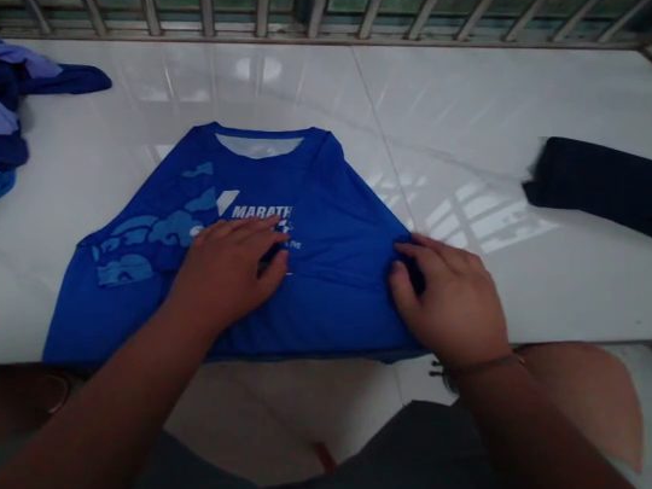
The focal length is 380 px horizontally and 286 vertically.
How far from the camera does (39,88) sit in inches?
18.49

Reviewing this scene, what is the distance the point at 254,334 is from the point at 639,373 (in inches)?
51.94

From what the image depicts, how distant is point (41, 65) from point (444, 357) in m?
0.732

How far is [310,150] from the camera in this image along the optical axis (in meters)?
0.525

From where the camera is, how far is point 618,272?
3.097 ft

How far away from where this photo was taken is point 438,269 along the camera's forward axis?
0.436 metres

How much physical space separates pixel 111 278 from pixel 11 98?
1.291 ft

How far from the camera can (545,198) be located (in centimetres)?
54.6

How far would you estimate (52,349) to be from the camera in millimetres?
379

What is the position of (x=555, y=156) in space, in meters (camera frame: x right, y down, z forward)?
(0.325, -0.172, 0.570)

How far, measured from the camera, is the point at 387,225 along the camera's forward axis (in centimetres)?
50.0

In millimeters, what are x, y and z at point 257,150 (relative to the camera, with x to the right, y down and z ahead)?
(-98, -178, 511)

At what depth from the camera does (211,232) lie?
0.424 meters

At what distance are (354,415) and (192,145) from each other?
905mm

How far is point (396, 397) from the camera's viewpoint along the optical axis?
1069 mm

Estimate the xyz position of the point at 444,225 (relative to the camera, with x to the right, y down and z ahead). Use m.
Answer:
(0.387, -0.102, 1.348)
